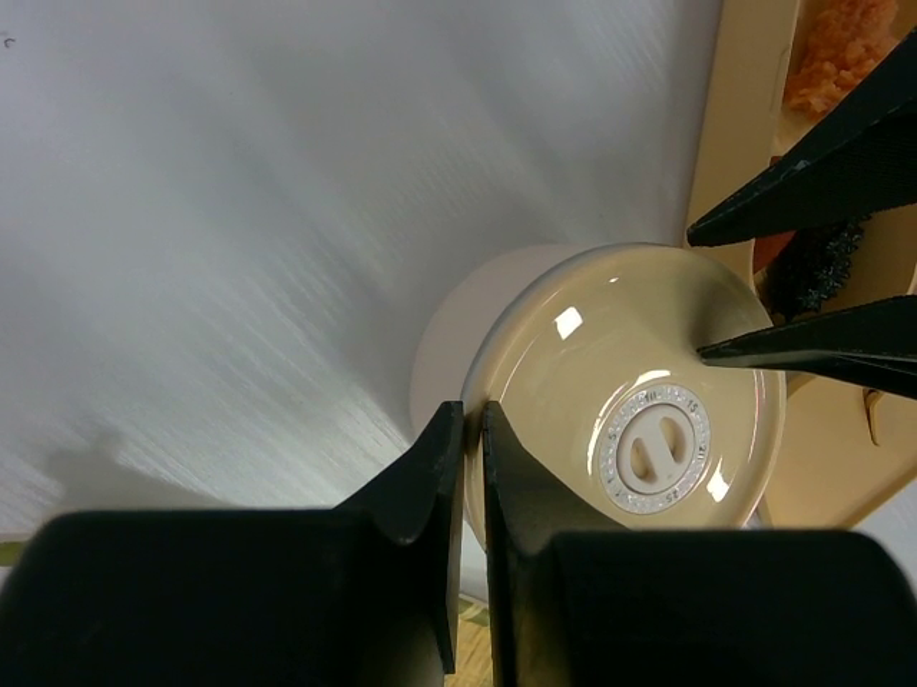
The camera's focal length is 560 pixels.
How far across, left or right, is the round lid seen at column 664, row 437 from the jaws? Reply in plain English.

My estimate is 6.1 cm to the right.

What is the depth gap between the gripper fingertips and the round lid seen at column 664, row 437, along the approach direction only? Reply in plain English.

The round lid seen at column 664, row 437 is 1.0 cm ahead.

